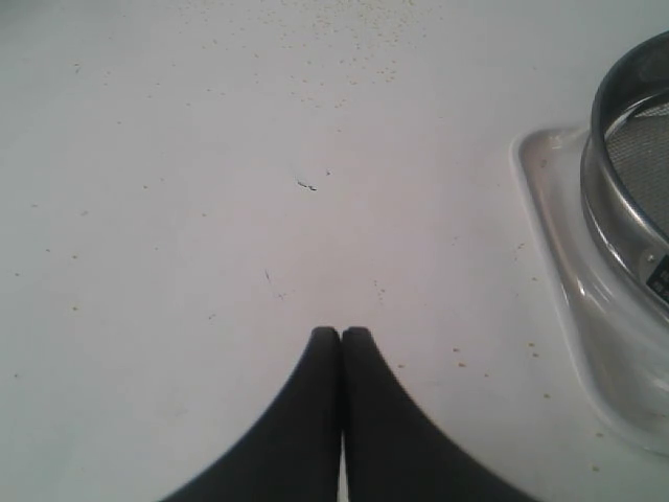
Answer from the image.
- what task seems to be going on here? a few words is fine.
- maybe sieving or cleaning up small bits
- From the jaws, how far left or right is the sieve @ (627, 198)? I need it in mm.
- 120mm to the right
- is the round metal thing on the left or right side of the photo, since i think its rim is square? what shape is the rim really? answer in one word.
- round
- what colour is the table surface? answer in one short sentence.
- the table surface is white.
